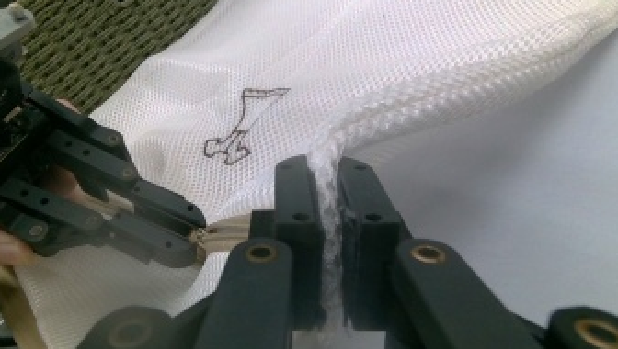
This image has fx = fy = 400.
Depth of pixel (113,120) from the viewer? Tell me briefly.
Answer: About 347 millimeters from the camera.
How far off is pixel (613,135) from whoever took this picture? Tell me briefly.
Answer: Roughly 211 millimeters.
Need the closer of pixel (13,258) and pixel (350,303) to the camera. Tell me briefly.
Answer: The closer one is pixel (350,303).
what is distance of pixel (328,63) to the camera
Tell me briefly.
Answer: About 303 millimeters.
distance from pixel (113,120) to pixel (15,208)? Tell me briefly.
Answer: Around 190 millimeters, point to point.
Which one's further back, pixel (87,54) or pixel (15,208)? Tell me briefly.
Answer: Pixel (87,54) lies farther out.
